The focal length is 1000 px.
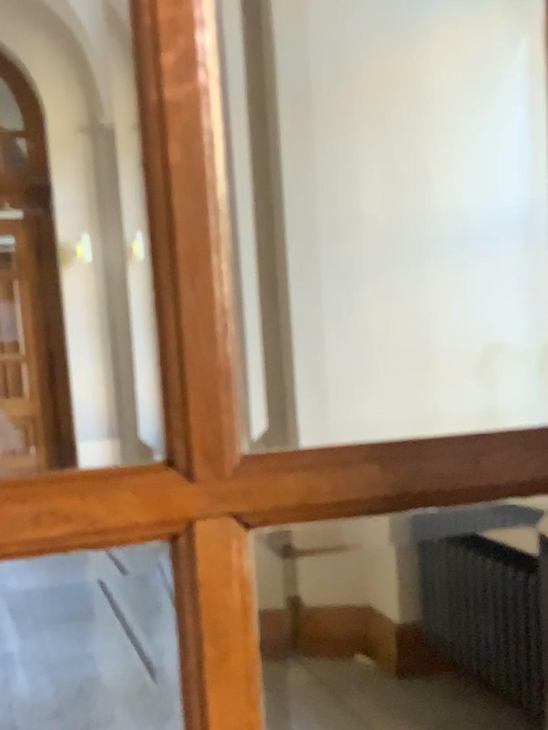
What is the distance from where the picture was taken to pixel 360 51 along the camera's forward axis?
177 inches

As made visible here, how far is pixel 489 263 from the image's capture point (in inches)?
177

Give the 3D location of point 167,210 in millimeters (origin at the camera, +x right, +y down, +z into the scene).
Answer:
(-85, -122, 811)

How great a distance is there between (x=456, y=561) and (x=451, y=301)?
1.23m

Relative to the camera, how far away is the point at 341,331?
4591mm

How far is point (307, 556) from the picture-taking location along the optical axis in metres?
4.71

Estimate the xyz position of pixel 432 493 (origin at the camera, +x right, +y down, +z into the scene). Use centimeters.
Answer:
(14, 12, 89)

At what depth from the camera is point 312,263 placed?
458 cm

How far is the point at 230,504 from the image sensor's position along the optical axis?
85cm

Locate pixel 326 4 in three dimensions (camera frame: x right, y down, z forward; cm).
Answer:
(23, -156, 450)

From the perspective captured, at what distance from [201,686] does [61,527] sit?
0.18m

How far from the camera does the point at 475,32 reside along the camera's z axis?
14.5 feet

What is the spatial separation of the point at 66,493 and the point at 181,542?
0.11 meters

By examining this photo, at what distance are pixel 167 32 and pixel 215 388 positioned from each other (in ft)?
0.93

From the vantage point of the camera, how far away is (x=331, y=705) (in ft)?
12.9

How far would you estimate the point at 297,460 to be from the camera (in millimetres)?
882
